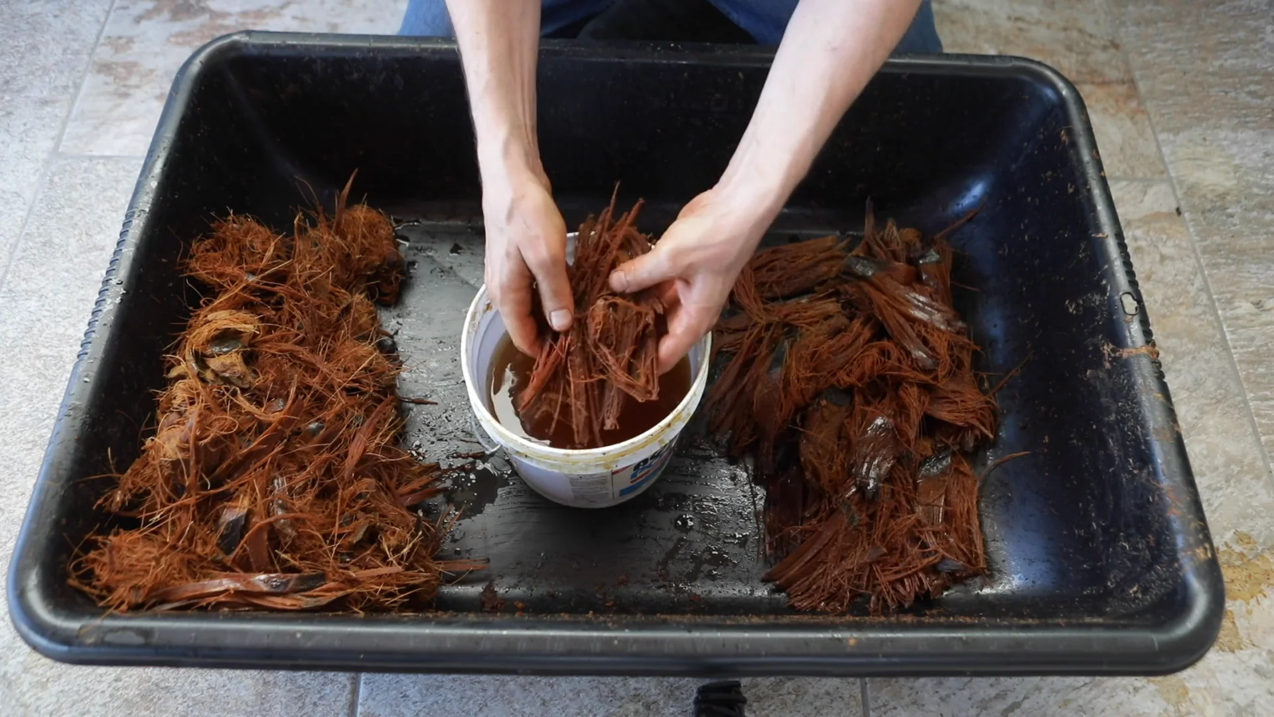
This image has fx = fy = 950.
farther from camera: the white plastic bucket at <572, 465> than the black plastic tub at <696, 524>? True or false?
False.
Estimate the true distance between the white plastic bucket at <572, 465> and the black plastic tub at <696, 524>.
The distance is about 0.212 m.
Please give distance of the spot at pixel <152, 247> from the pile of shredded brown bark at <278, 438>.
Looks like 0.209 m.
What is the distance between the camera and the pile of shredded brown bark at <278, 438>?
About 0.845 m.
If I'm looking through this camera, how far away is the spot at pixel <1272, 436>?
Roughly 1.063 m from the viewpoint.
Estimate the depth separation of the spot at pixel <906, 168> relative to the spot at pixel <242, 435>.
The spot at pixel <906, 168> is farther by 0.230 m.
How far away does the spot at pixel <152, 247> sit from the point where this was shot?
About 0.860 m from the camera.
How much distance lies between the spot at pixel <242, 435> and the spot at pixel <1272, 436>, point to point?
Around 1.080 m, point to point.
